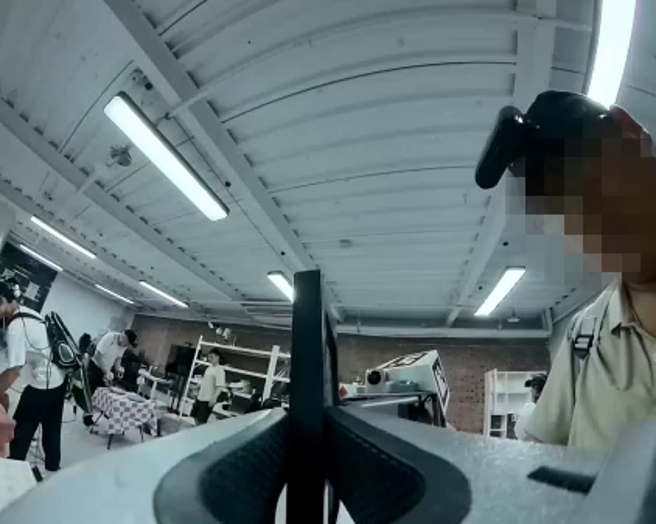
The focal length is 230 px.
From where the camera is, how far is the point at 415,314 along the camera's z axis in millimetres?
4002

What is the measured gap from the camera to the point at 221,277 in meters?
3.993

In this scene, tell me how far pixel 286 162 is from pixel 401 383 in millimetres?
1908

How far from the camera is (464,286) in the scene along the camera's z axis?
284.6 centimetres

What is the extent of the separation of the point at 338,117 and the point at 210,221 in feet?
6.255

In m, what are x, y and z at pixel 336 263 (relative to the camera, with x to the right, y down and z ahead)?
(0.114, 0.018, 3.097)

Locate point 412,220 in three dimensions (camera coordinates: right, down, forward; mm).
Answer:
(813, -412, 2235)

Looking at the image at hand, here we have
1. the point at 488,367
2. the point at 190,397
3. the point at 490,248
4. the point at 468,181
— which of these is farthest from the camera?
the point at 190,397

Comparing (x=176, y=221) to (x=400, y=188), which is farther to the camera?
(x=176, y=221)

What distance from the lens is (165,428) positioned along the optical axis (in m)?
2.781

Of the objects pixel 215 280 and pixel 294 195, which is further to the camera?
pixel 215 280

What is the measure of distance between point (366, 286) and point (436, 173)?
2111 millimetres

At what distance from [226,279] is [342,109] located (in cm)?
350.5

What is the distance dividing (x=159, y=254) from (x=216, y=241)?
4.767 feet

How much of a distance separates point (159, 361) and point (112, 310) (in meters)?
2.104

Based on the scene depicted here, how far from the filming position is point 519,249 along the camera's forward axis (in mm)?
2253

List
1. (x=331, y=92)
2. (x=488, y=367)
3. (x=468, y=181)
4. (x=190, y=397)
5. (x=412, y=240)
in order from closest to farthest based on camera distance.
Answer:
1. (x=331, y=92)
2. (x=468, y=181)
3. (x=412, y=240)
4. (x=488, y=367)
5. (x=190, y=397)

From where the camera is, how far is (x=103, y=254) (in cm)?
348.7

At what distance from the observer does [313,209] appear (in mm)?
2289

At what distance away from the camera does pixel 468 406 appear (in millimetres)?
3212

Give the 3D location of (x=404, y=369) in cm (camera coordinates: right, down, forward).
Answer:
(9.4, 12.6, 25.8)

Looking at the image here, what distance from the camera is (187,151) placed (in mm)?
1767

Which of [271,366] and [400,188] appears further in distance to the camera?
[271,366]
